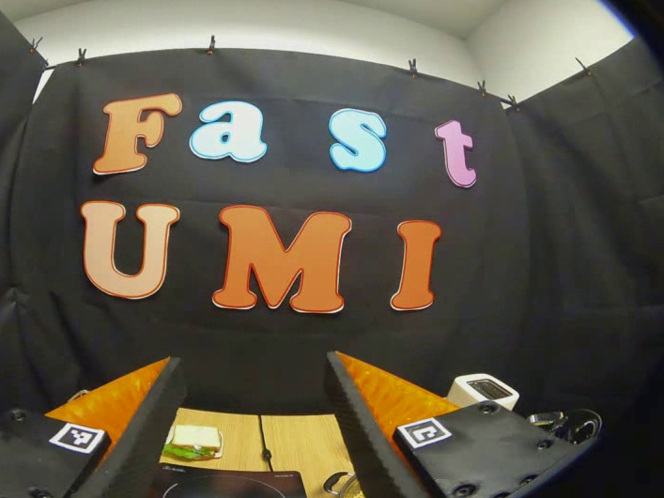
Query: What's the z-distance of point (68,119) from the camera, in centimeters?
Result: 64.8
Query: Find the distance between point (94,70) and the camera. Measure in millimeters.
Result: 679
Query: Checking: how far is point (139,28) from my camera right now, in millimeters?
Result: 1016
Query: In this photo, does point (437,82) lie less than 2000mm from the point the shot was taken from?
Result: Yes.
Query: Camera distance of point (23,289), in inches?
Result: 22.7
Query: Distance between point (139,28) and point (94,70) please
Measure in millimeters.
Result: 780
